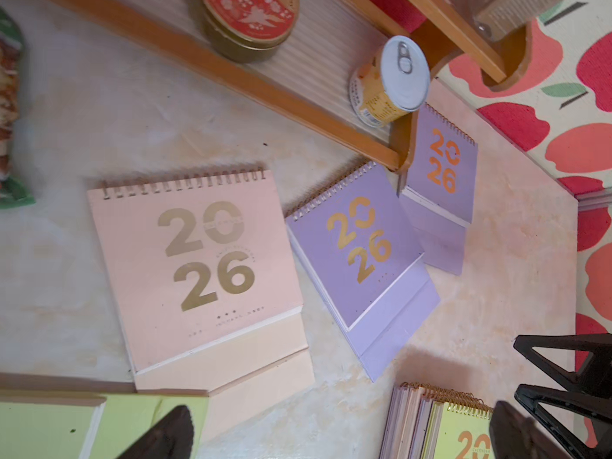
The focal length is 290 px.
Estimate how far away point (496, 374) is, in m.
0.500
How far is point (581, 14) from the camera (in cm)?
38.9
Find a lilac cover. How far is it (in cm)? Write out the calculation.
Position in the image: (352, 296)
Opposite edges: (331, 189), (384, 290)
Size in the image = √((384 - 331)² + (290 - 189)²) = 114 px
True size ≈ 13.5 cm
Distance from the camera = focal length × true size / size in the image = 290 × 13.5 / 114 = 34.3 cm
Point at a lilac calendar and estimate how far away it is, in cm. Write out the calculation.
Position in the image: (355, 243)
Opposite edges: (327, 189), (412, 334)
Size in the image = √((412 - 327)² + (334 - 189)²) = 168 px
True size ≈ 21.2 cm
Distance from the camera = focal length × true size / size in the image = 290 × 21.2 / 168 = 36.6 cm
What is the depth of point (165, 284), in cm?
25.3
